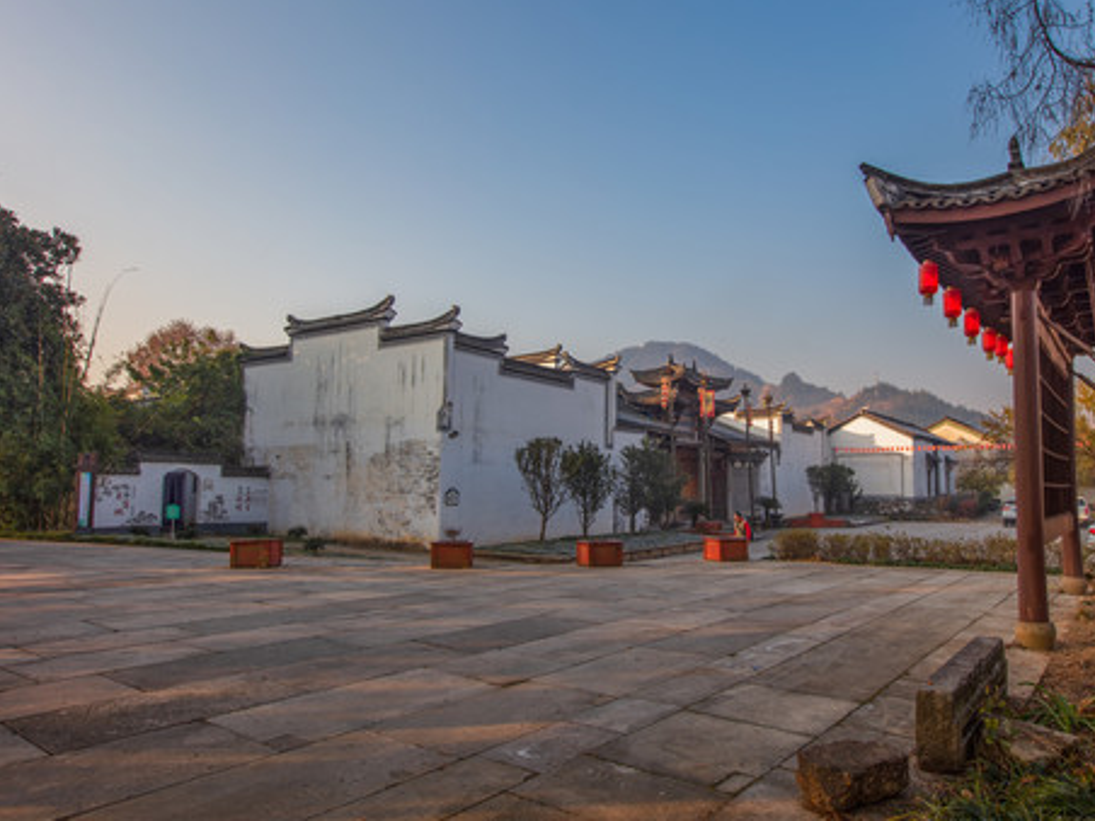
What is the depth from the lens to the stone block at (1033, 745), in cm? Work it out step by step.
Edge pixels: (997, 727), (1075, 749)
Actual span across the line of sight ≈ 35.8 cm
Apparent span = √((1075 - 997)² + (749 - 727)²) = 81 px
Focal length ≈ 740 px
Depth = focal length × actual span / apparent span = 740 × 35.8 / 81 = 327.1 cm
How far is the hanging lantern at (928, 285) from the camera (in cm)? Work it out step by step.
Edge pixels: (928, 260), (928, 304)
Actual span across the line of sight ≈ 40.6 cm
Apparent span = 304 - 260 = 44 px
Depth = focal length × actual span / apparent span = 740 × 40.6 / 44 = 682.8 cm
